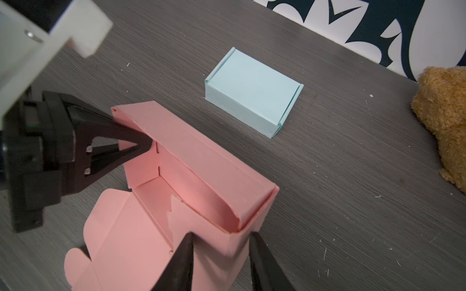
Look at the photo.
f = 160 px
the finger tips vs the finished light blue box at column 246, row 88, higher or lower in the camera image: Lower
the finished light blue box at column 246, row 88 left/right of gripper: Right
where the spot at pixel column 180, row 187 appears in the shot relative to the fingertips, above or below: Above
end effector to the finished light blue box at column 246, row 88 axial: 241 millimeters
